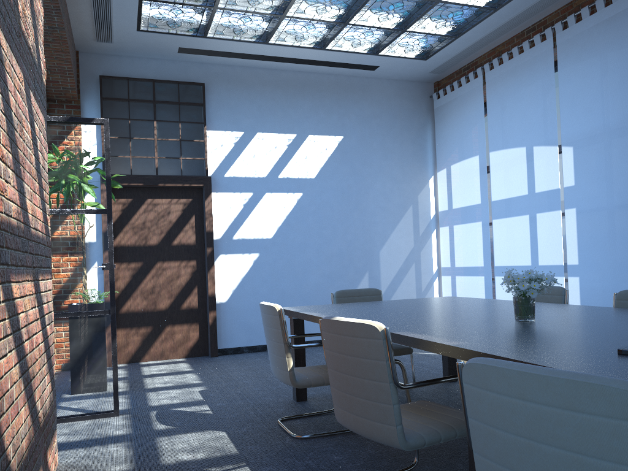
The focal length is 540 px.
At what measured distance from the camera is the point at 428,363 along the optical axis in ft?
20.3

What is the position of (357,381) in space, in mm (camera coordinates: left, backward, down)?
(-201, -2495, 572)

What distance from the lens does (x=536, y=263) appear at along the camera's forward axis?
6.54 m

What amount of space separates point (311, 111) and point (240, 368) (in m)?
3.86

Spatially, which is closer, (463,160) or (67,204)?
(67,204)

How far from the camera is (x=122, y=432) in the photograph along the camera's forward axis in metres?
4.01

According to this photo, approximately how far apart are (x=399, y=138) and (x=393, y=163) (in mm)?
406

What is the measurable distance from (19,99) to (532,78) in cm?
583

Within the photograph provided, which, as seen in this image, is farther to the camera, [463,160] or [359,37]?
[463,160]

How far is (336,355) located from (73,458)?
2036 mm

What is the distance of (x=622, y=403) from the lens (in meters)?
1.07

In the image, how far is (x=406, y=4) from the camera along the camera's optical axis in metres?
6.01

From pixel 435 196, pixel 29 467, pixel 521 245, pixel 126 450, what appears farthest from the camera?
pixel 435 196

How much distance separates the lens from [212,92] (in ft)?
24.5

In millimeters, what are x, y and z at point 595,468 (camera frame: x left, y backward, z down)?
(-587, -1134, 442)

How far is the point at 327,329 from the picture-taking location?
266 centimetres

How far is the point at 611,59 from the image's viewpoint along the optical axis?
5461mm

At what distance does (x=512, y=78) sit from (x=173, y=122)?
4408 millimetres

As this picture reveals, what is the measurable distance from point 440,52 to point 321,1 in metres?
2.25

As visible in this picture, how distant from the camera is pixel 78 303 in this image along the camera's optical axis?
4421 mm

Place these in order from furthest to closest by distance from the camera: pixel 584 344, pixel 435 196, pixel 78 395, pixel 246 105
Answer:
pixel 435 196
pixel 246 105
pixel 78 395
pixel 584 344

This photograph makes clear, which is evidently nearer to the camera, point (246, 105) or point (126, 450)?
point (126, 450)

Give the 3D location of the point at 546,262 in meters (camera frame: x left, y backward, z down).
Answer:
(-2.73, -6.38, 0.06)
